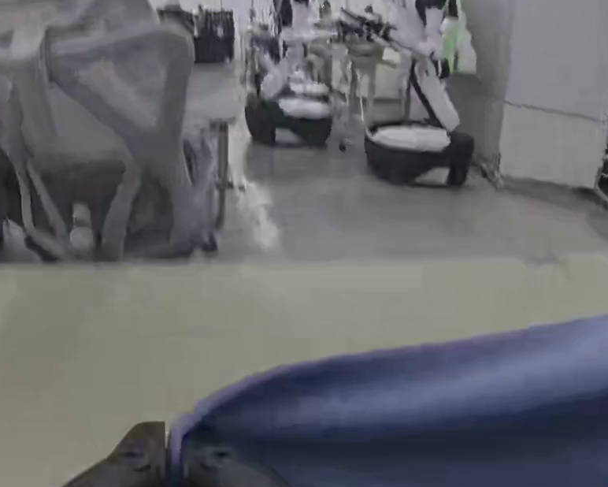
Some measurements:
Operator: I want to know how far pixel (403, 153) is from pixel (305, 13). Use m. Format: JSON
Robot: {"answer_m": 1.31}
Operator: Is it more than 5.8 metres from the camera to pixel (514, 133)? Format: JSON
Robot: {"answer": false}
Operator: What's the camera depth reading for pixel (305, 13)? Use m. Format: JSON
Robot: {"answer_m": 3.12}
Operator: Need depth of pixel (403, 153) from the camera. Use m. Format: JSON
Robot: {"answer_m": 2.80}
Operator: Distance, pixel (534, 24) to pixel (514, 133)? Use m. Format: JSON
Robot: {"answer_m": 0.75}
